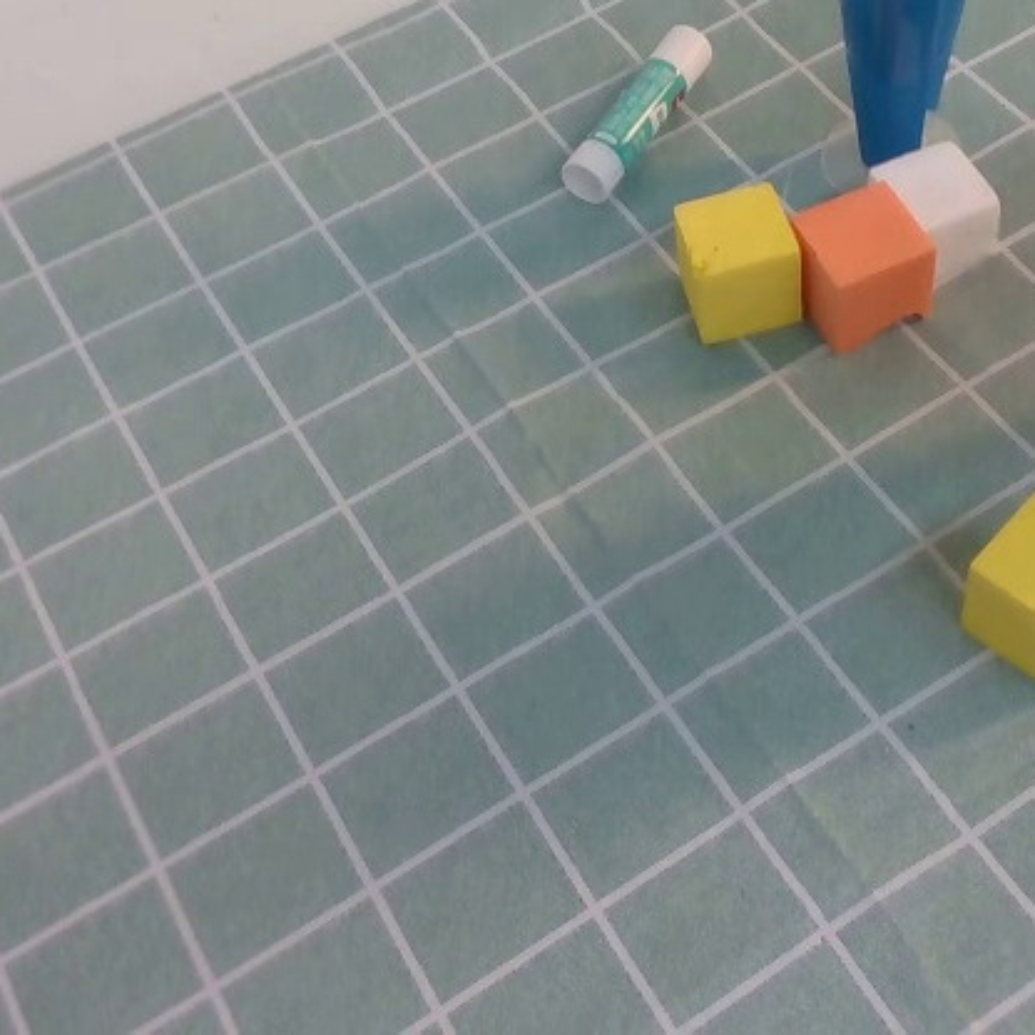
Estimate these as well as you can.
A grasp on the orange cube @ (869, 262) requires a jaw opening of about 4.2 centimeters.
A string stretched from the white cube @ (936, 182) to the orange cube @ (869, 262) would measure 4.8 centimeters.
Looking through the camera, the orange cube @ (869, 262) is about 48.6 centimeters away.
